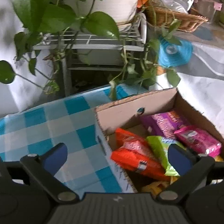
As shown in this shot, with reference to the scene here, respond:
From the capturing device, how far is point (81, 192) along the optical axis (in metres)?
0.267

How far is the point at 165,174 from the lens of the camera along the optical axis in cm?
20.6

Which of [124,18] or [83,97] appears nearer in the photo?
[124,18]

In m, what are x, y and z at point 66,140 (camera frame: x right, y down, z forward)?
(-0.095, 0.060, 0.350)

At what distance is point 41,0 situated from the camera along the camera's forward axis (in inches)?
7.53

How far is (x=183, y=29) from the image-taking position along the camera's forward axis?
0.436 metres

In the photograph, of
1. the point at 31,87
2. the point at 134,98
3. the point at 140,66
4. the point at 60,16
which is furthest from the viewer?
the point at 31,87

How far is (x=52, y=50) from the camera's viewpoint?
31.7 centimetres

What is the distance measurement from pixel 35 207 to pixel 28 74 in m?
0.447

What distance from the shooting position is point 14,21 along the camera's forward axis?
30.8cm

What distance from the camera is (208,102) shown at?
20.88 inches

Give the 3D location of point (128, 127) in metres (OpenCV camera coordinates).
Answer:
(0.034, 0.033, 0.352)

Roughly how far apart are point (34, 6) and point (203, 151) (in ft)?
1.109

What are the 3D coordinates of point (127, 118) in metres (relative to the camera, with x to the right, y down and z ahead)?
(0.031, 0.013, 0.335)

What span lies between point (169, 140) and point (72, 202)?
241 mm

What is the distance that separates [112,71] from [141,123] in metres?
0.477

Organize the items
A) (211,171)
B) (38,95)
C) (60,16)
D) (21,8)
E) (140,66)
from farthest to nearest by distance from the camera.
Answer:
(38,95) > (140,66) > (60,16) > (21,8) > (211,171)

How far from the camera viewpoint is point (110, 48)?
319mm

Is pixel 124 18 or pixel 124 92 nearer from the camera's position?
pixel 124 18

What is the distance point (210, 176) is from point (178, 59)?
0.406 meters

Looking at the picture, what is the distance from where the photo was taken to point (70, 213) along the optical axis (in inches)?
2.02

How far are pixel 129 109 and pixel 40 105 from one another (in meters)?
0.242
